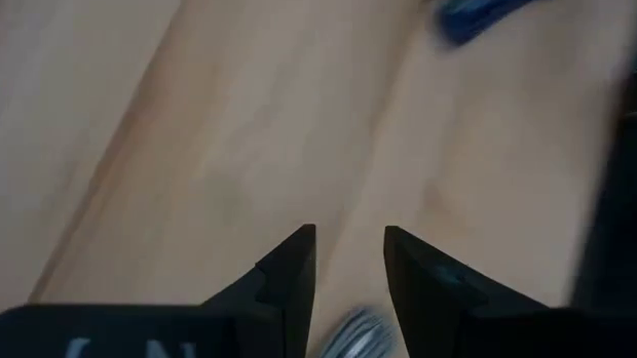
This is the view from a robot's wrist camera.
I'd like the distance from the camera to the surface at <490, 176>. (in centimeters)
25.7 cm from the camera.

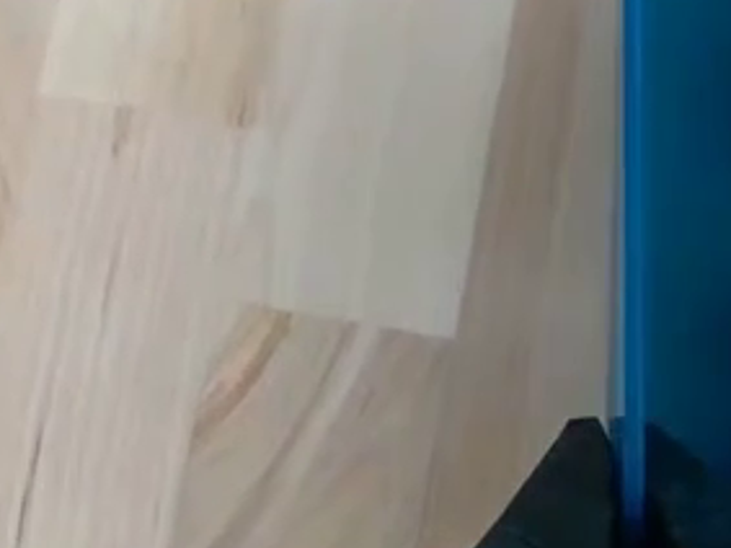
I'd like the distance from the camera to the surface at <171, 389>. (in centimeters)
16.6 cm from the camera.

